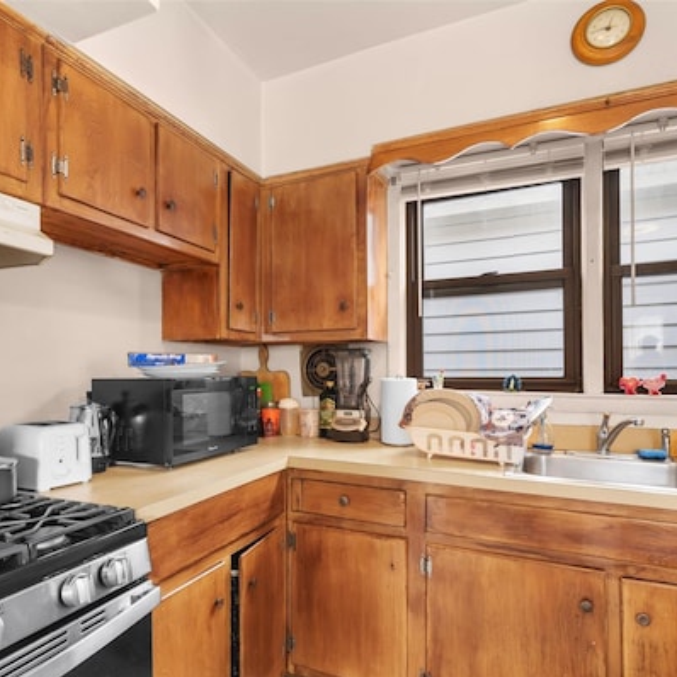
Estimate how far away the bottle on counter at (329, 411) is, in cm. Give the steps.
Edges: (327, 380), (327, 435)
Real size ≈ 26.4 cm
Size in pixels = 435 - 380 = 55 px
Focal length ≈ 480 px
Depth = focal length · real size / size in pixels = 480 · 26.4 / 55 = 230.4 cm
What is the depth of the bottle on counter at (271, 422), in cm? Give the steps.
Edges: (269, 402), (271, 436)
Real size ≈ 16.9 cm
Size in pixels = √((271 - 269)² + (436 - 402)²) = 34 px
Depth = focal length · real size / size in pixels = 480 · 16.9 / 34 = 238.6 cm
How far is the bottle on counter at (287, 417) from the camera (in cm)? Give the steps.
Edges: (288, 397), (291, 436)
Real size ≈ 19.5 cm
Size in pixels = √((291 - 288)² + (436 - 397)²) = 39 px
Depth = focal length · real size / size in pixels = 480 · 19.5 / 39 = 240.0 cm
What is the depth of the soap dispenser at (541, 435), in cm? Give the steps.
Edges: (541, 415), (550, 453)
Real size ≈ 16.4 cm
Size in pixels = √((550 - 541)² + (453 - 415)²) = 39 px
Depth = focal length · real size / size in pixels = 480 · 16.4 / 39 = 201.8 cm
